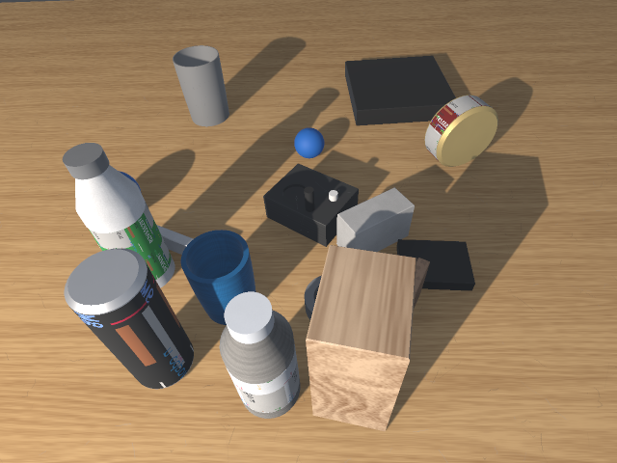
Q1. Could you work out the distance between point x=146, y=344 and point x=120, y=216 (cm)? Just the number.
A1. 11.2

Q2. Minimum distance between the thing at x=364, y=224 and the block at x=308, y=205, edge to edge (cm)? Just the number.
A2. 0.8

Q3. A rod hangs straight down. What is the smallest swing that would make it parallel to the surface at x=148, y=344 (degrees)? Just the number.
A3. 0

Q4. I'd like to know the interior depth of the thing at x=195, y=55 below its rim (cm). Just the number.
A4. 9.0

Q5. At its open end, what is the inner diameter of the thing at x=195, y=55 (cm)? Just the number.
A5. 6.0

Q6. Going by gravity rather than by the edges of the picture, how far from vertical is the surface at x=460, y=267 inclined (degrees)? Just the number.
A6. 90

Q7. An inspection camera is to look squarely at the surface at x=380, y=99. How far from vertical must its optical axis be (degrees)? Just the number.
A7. 0

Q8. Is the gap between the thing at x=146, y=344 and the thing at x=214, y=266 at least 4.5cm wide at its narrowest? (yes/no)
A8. no

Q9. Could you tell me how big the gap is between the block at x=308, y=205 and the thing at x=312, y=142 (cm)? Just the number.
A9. 4.0

